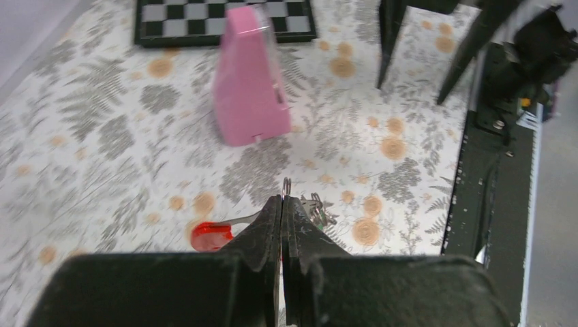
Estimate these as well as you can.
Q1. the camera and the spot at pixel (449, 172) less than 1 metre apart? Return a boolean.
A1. True

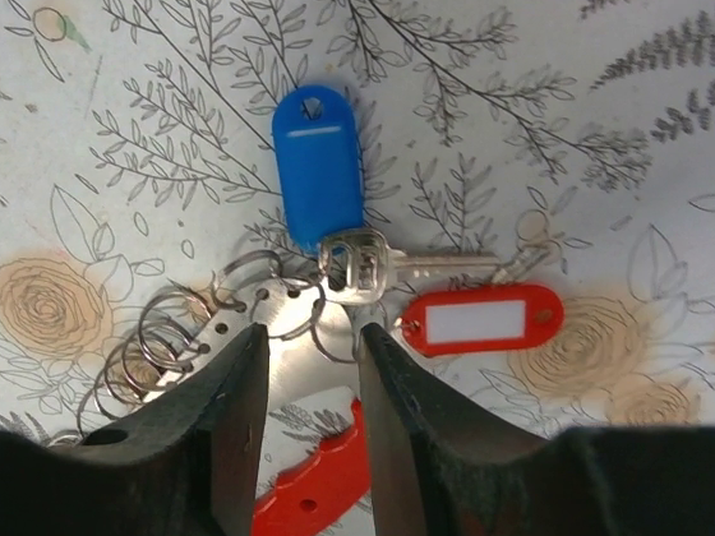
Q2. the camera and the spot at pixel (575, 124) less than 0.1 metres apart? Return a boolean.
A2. False

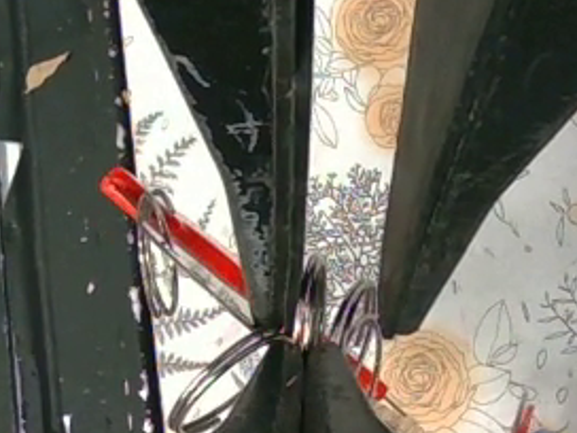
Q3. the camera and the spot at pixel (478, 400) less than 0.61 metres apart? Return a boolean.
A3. True

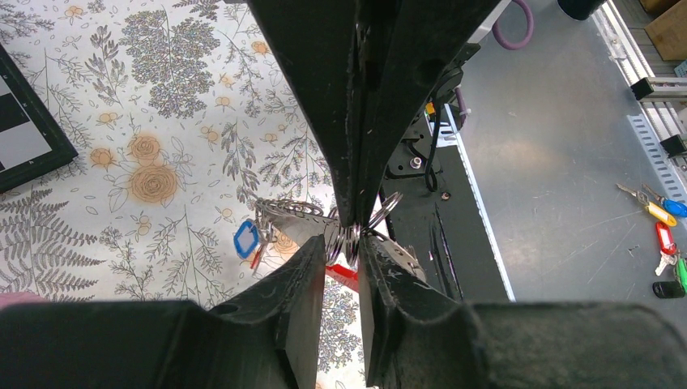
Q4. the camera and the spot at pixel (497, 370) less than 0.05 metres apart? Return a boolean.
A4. True

